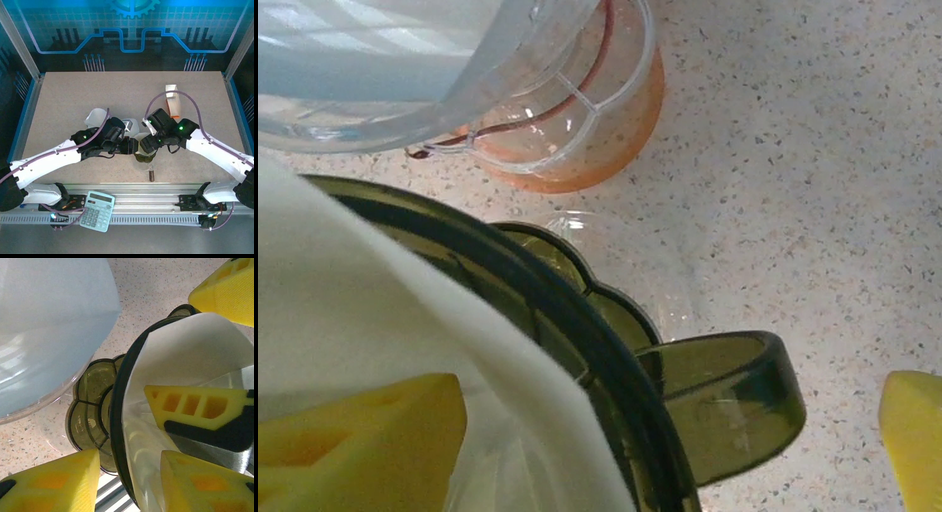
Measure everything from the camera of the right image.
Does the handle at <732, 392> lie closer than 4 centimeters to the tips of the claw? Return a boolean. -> True
